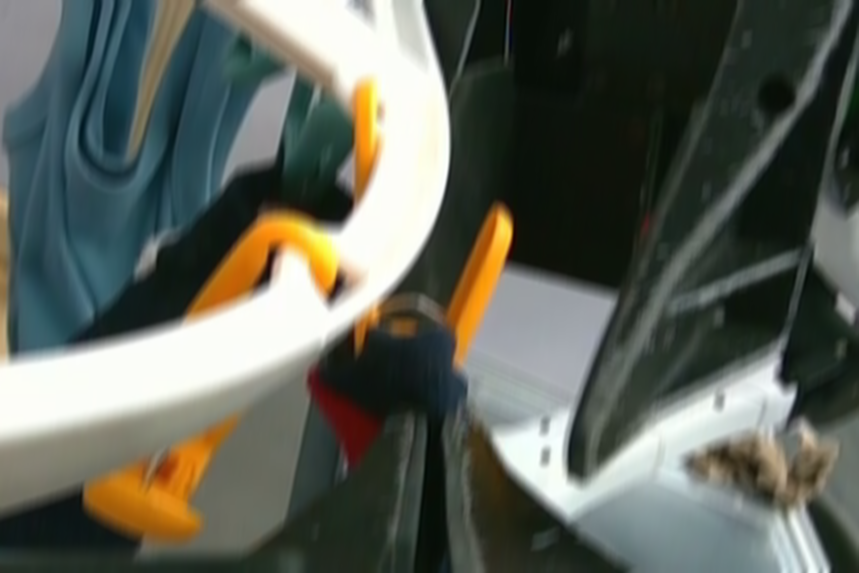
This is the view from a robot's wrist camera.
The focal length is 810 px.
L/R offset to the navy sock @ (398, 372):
6 millimeters left
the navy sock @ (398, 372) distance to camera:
134 millimeters
